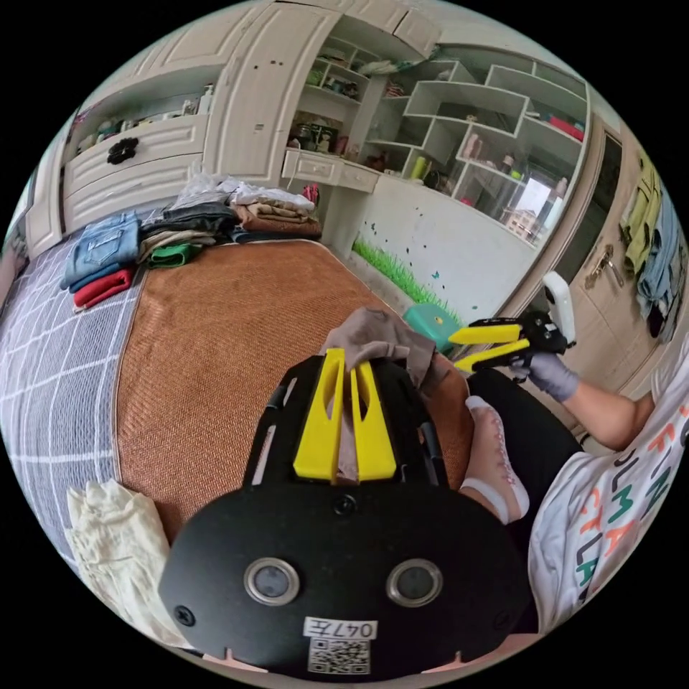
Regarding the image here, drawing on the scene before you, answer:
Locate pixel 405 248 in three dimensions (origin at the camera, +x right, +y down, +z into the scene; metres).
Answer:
(0.850, -1.446, 2.583)

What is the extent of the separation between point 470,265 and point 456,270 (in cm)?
20.2

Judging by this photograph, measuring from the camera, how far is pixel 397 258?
2.764 metres

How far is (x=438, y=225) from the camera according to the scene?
6.730ft

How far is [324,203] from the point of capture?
3.207 meters

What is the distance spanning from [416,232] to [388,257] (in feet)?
2.070

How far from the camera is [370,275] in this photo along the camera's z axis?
3196 mm

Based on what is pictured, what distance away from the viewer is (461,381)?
782 millimetres

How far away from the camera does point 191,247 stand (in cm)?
86.5

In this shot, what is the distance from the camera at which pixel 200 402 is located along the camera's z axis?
18.72 inches

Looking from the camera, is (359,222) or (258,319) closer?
(258,319)

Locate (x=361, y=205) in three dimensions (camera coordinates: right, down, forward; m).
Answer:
(0.258, -2.442, 2.885)

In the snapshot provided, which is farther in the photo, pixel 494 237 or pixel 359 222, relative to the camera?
pixel 359 222

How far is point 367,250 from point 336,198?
4.209 ft

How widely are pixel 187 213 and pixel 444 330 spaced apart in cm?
226.5

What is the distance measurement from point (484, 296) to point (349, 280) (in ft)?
5.721

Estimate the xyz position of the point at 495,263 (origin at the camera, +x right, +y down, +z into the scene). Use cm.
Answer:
(160.2, -93.7, 168.9)

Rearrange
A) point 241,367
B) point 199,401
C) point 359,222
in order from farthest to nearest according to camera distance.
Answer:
point 359,222 > point 241,367 > point 199,401

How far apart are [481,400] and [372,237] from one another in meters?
3.127

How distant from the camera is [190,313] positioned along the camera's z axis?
26.46 inches

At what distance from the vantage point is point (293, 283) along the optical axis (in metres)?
0.978

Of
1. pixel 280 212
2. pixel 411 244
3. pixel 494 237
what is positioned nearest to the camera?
pixel 280 212

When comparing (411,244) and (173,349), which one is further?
(411,244)
